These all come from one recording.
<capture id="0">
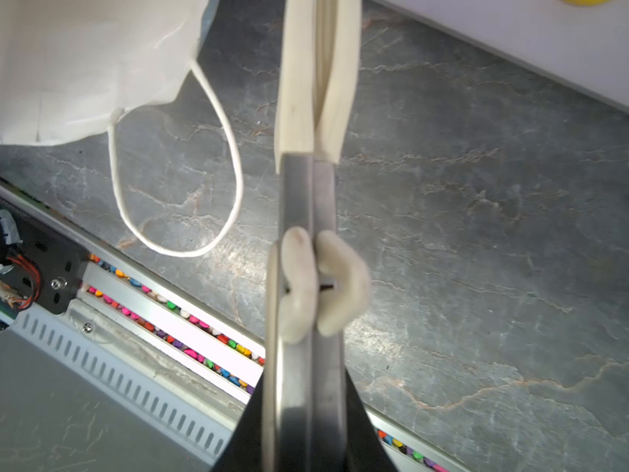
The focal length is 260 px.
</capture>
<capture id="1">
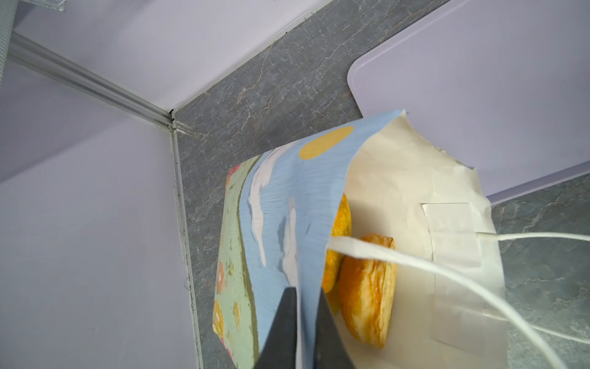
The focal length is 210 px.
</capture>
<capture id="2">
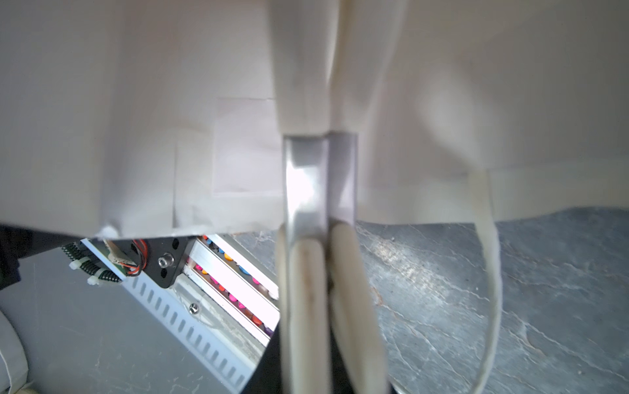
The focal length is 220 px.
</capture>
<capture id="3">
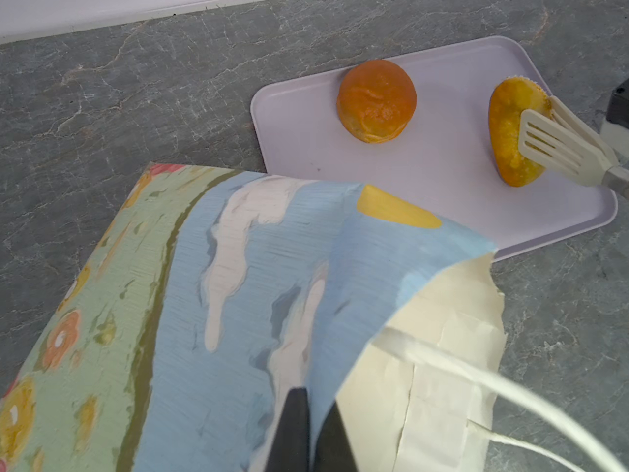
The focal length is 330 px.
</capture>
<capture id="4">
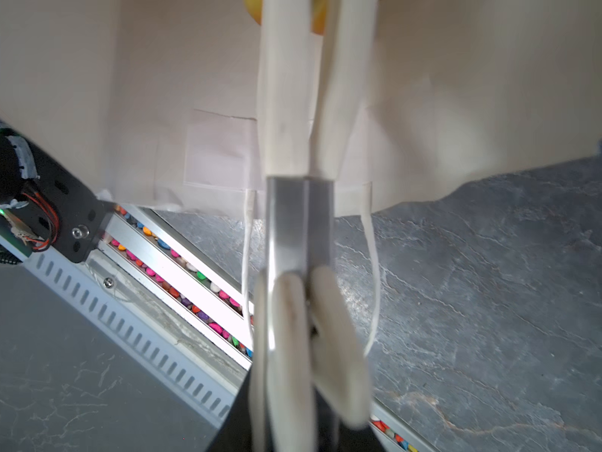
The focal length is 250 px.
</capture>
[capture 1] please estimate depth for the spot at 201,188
46.0 centimeters
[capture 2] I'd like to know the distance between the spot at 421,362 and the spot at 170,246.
21.9 centimeters
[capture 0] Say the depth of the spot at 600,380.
22.7 centimeters
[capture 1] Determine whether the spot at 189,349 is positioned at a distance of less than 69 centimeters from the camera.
yes
